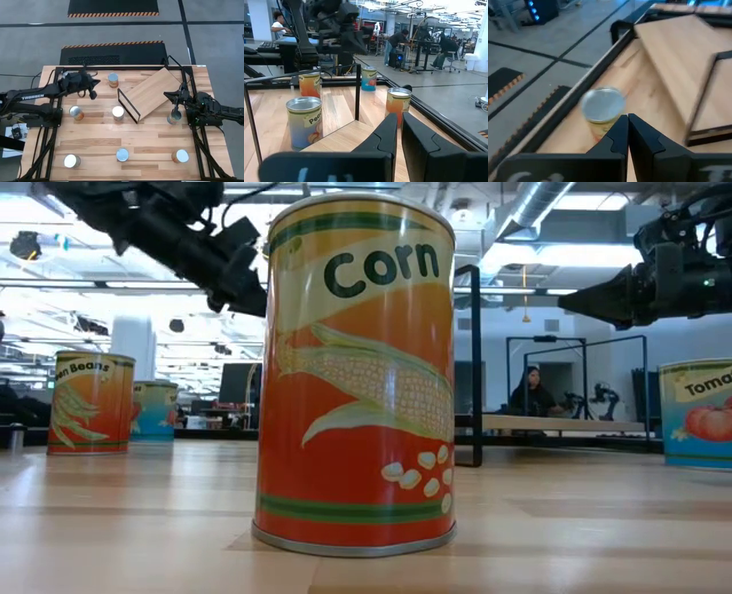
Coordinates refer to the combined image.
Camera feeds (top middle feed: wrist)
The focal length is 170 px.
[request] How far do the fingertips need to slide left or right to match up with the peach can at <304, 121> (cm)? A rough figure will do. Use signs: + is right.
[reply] -16
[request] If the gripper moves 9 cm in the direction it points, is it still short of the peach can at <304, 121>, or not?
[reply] Yep.
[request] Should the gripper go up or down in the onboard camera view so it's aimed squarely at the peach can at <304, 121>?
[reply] down
